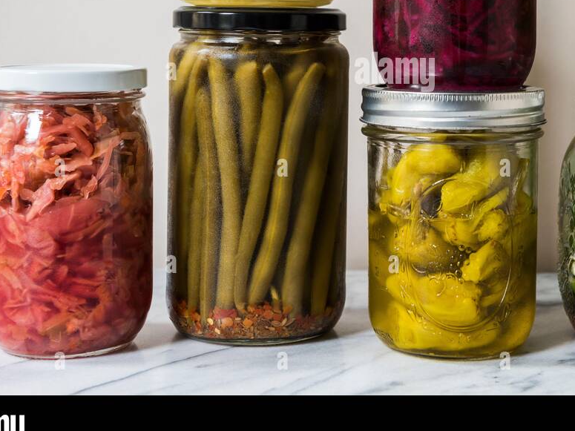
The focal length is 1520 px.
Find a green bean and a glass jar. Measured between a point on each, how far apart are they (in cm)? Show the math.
Green bean: pixel (225, 179), depth ≈ 75.6 cm
Glass jar: pixel (257, 175), depth ≈ 75.4 cm
Difference across the image ≈ 1.6 cm
Depth difference = 75.6 - 75.4 = 0.2 cm
Straight-line distance = √(difference across the image² + depth difference²) = √(1.6² + 0.2²) = 1.6 cm
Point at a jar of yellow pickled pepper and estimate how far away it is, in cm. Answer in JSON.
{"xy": [452, 218], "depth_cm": 72.0}
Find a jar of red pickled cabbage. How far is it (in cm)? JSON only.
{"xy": [66, 208], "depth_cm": 71.7}
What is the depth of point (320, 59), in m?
0.763
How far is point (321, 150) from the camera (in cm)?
76.7
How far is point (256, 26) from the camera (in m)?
0.742
